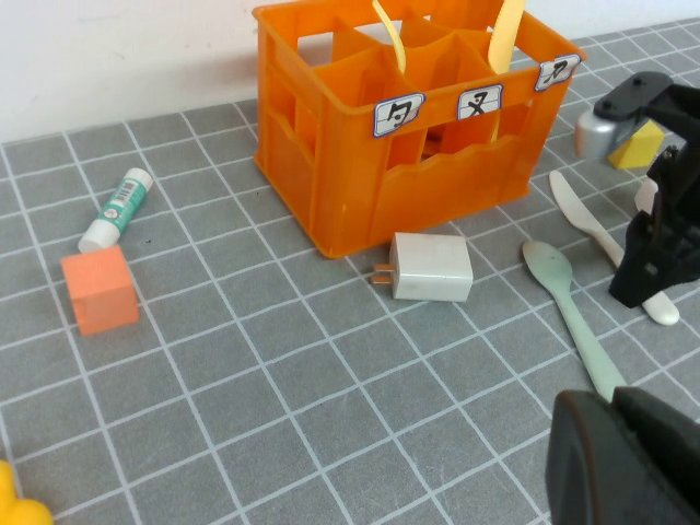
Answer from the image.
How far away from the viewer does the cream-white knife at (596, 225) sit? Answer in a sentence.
The cream-white knife at (596, 225) has a depth from the camera of 22.0 in.

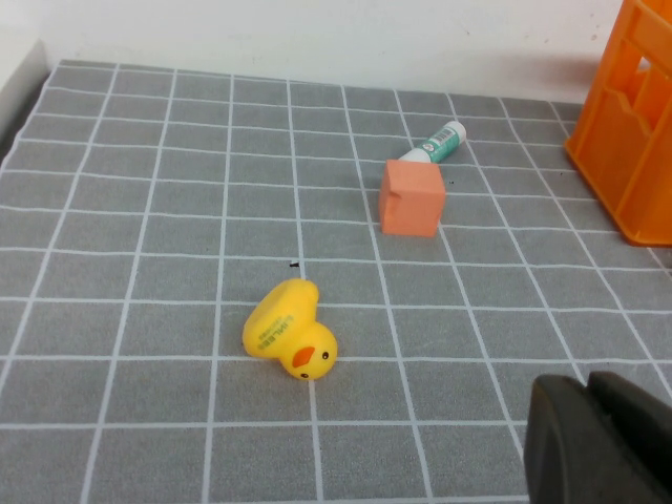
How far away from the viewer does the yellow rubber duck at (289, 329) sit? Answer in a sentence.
The yellow rubber duck at (289, 329) has a depth from the camera of 12.5 in.

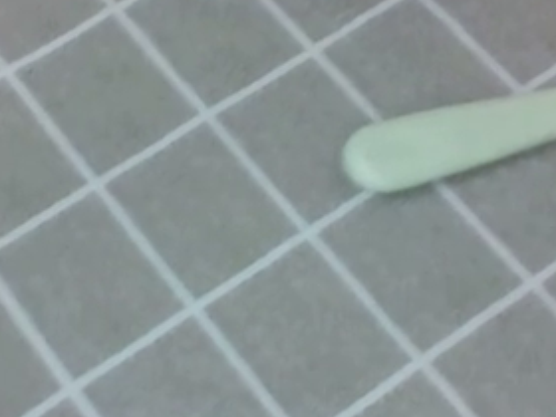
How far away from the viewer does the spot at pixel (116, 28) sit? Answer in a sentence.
The spot at pixel (116, 28) has a depth from the camera of 14.6 in.

